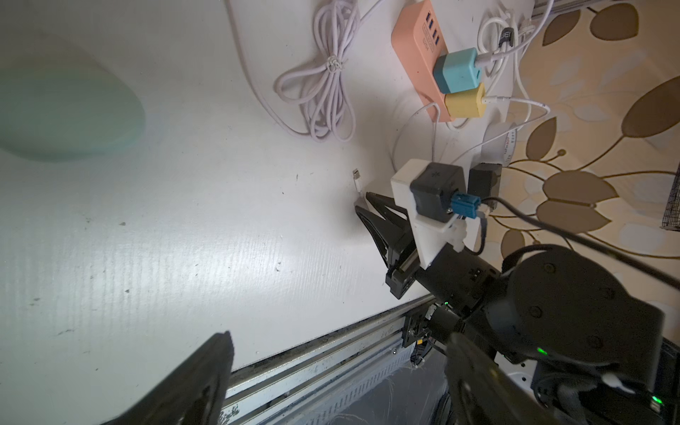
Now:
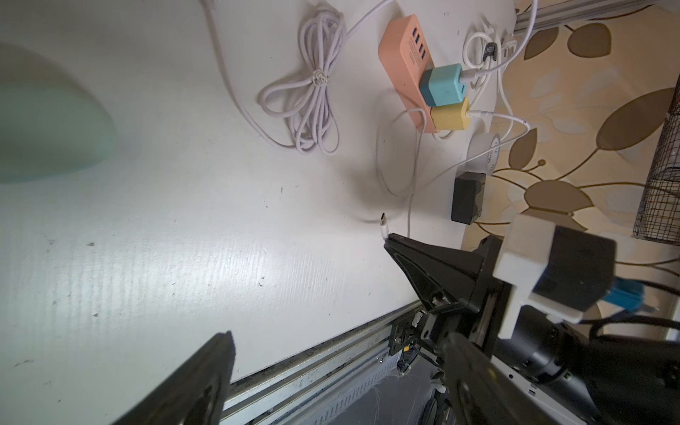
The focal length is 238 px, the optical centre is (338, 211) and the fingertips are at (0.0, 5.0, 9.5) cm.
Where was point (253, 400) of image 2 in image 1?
[271, 382]
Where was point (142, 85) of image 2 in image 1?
[168, 73]
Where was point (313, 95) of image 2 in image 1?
[328, 82]
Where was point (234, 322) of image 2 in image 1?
[253, 305]
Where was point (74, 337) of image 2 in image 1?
[109, 310]
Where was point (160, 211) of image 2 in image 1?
[184, 194]
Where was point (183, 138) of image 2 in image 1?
[205, 124]
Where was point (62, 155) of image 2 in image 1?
[99, 137]
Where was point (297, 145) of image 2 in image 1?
[312, 133]
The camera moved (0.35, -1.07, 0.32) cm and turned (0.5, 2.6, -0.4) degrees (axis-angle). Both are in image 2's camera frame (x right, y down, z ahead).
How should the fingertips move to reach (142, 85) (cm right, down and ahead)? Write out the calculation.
Same point in image 1: (168, 73)
Lens distortion: small, but non-square pixels can throw off triangulation
Estimated depth ≈ 14.4 cm
Right of the camera ≈ -11.9 cm
Down from the camera ≈ -7.2 cm
From the fingertips = (right, down, depth) − fingertips = (-11.9, -7.2, 14.4) − (0.0, 5.0, 9.5) = (-11.9, -12.2, 4.9) cm
Is that point where the fingertips would close? no
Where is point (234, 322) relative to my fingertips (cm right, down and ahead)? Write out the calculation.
Same point in image 1: (253, 305)
Lens distortion: small, but non-square pixels can throw off triangulation
Estimated depth ≈ 22.1 cm
Right of the camera ≈ -9.7 cm
Down from the camera ≈ 9.6 cm
From the fingertips = (right, down, depth) − fingertips = (-9.7, 9.6, 22.1) − (0.0, 5.0, 9.5) = (-9.7, 4.6, 12.6) cm
Is that point where the fingertips would close? no
